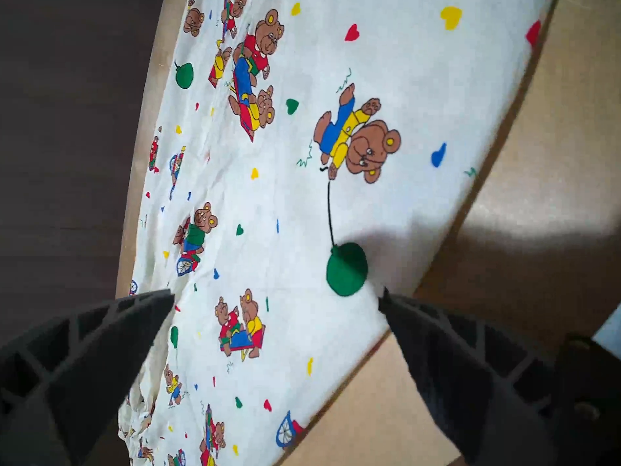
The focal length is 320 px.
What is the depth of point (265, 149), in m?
0.21
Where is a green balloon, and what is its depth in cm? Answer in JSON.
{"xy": [346, 264], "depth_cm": 15.3}
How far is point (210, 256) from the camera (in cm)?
26.6
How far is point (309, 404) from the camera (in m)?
0.17
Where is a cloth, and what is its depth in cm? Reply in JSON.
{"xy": [396, 8], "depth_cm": 13.3}
